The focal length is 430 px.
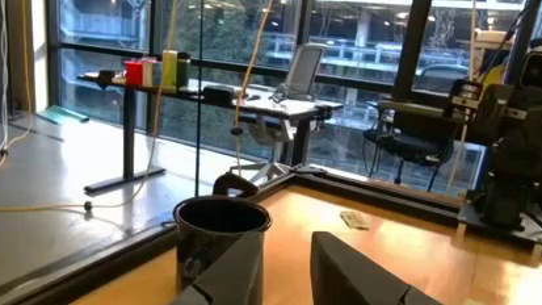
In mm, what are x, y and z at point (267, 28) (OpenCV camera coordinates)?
(-38, -968, 3399)

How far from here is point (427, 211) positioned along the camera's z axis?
0.753 m

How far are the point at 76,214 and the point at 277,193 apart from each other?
2.023 metres

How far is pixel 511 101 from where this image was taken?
0.554m

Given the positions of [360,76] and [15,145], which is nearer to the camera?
[360,76]

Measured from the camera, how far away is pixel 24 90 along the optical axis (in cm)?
388.6

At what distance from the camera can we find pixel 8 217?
7.437 feet

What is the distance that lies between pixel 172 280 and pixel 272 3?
3167mm

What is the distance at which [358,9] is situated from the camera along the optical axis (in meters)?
3.125

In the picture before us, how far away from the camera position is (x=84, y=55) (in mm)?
4002

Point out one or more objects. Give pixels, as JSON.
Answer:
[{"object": "black mug", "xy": [221, 238]}]

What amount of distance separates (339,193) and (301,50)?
231.0 cm

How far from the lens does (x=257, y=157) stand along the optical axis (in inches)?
131.87

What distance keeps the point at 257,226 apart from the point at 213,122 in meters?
3.051

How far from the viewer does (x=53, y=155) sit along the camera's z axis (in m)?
3.341

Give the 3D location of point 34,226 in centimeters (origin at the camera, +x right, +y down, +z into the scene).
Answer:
(-129.5, 40.5, 221.2)

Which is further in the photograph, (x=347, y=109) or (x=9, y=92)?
(x=9, y=92)

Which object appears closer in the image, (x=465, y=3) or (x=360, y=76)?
(x=465, y=3)
